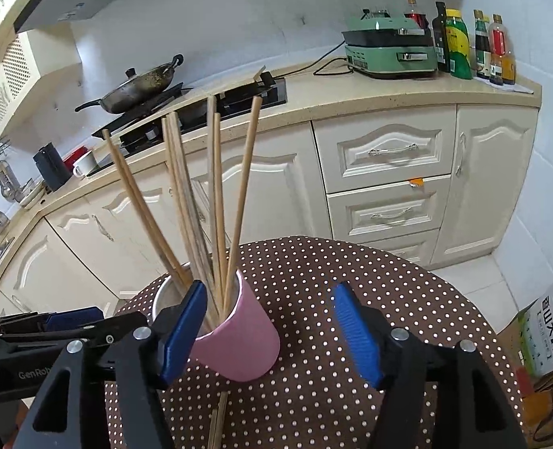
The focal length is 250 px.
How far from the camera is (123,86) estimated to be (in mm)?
597

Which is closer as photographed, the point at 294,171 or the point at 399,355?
the point at 399,355

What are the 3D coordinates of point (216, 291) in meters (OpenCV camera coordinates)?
(-0.048, 0.054, 0.189)

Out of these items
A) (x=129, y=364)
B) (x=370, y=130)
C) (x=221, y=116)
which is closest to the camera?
(x=129, y=364)

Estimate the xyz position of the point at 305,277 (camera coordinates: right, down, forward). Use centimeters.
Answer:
(3.4, 6.2, 28.6)

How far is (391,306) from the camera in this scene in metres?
0.23

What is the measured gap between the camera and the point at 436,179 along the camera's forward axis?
60.3 cm

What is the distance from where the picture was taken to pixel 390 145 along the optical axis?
1.811 ft

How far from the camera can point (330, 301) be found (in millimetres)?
252

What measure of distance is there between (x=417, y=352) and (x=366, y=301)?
0.612ft

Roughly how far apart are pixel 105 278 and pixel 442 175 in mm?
1487

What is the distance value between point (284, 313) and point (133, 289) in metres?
1.13

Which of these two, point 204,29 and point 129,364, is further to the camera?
point 204,29

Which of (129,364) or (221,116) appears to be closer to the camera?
(129,364)

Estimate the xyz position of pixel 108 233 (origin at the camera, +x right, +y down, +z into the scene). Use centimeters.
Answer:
(-64.8, 3.5, 79.6)

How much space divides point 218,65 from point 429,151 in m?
0.88

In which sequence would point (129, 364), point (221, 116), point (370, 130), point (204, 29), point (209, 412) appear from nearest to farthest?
point (129, 364), point (209, 412), point (370, 130), point (221, 116), point (204, 29)

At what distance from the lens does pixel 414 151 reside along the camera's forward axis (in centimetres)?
55.3

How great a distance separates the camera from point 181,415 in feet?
0.61

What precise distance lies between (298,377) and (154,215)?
69.7cm

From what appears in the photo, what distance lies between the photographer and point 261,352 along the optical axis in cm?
19.1

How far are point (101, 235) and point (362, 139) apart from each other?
3.181ft

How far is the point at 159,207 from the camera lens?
2.329ft
